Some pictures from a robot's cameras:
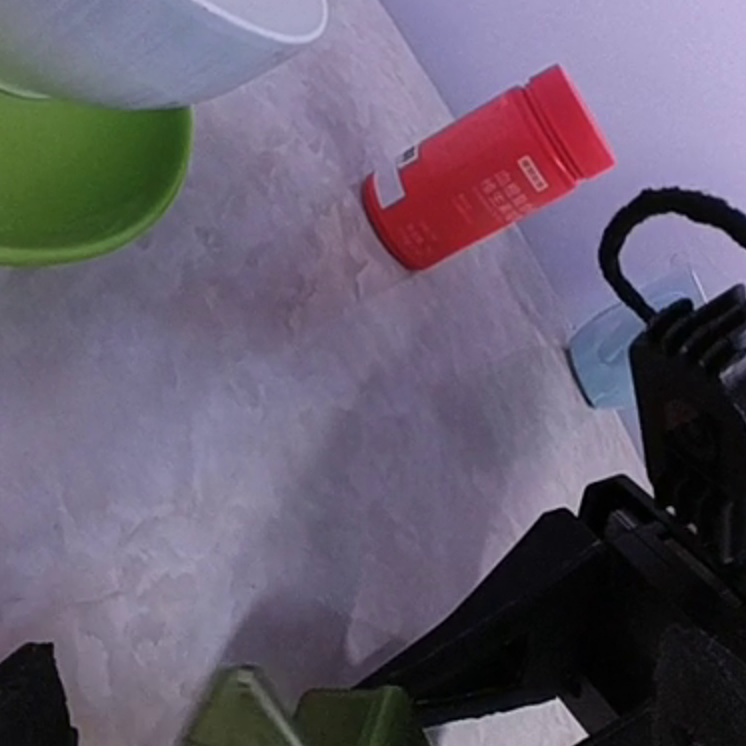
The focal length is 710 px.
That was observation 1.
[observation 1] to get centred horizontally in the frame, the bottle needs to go left.
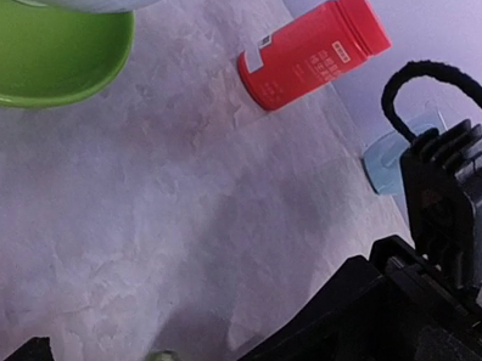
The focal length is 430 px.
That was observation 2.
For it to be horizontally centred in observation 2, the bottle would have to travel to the left.
